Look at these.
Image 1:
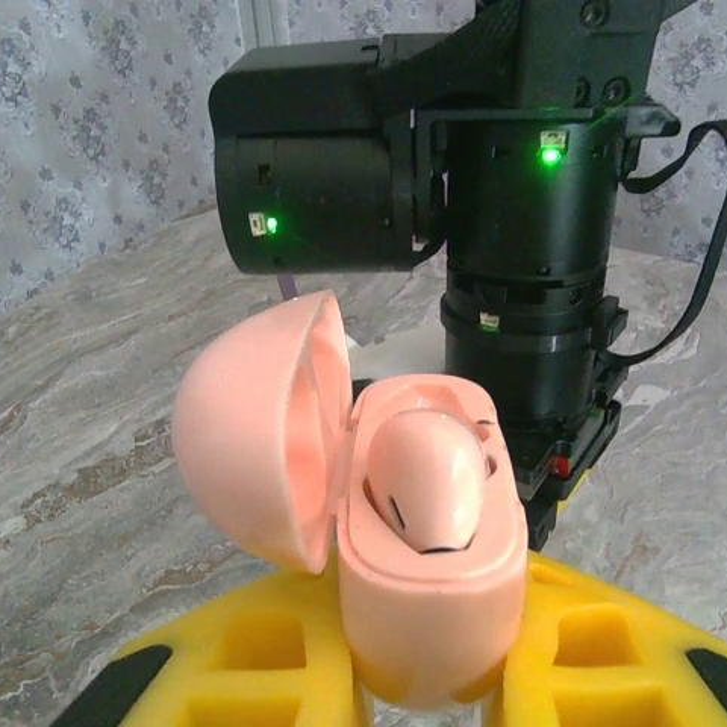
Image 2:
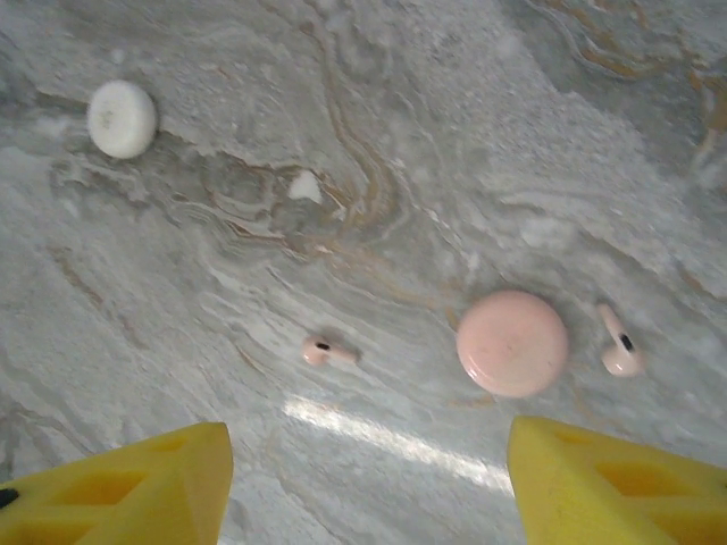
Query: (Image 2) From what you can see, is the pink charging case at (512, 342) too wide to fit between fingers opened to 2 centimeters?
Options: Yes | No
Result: Yes
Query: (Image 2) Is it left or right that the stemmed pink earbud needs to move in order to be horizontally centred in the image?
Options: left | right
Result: left
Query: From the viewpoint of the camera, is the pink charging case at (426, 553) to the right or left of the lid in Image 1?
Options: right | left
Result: right
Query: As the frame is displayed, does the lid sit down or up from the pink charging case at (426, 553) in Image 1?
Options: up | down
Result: up
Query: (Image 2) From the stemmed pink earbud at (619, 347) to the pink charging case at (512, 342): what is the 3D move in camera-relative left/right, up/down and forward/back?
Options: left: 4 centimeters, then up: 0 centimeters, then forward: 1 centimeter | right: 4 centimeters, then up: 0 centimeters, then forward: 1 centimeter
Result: left: 4 centimeters, then up: 0 centimeters, then forward: 1 centimeter
